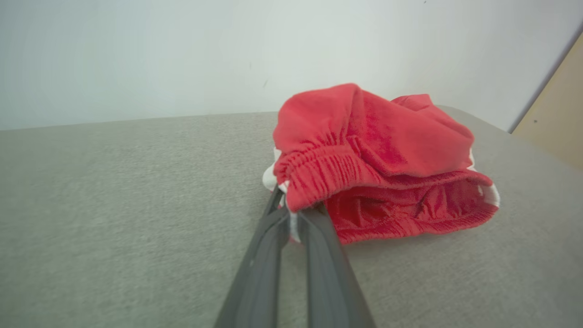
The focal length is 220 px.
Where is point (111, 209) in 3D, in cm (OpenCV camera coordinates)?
(-13.5, 2.7, 15.8)

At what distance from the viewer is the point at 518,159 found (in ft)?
1.060

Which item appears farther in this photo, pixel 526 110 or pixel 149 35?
pixel 526 110

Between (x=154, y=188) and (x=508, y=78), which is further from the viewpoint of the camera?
(x=508, y=78)

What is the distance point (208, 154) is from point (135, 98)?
307 mm

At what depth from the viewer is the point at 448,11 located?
21.22 inches

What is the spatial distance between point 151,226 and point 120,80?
1.233ft

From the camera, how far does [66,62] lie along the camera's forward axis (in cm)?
33.8

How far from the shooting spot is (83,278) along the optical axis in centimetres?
12.0

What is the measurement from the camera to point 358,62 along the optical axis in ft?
1.762

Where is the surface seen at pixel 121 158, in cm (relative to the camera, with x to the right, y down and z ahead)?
(-16.5, -1.5, 20.6)

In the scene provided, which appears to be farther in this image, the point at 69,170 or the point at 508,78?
the point at 508,78

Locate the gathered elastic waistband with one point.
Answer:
[319,173]

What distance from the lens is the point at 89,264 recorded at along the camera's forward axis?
12.6 cm

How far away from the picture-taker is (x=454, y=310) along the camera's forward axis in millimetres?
138

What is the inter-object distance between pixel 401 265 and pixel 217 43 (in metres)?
0.459

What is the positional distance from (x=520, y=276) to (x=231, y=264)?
0.745ft

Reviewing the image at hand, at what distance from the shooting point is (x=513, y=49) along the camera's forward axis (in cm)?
70.4
